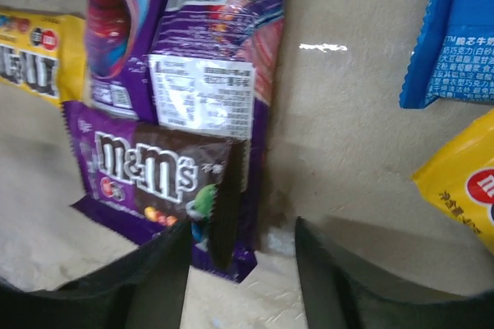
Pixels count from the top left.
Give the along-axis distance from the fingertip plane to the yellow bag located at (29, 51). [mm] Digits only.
127
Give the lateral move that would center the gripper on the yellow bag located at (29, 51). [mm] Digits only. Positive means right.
-145
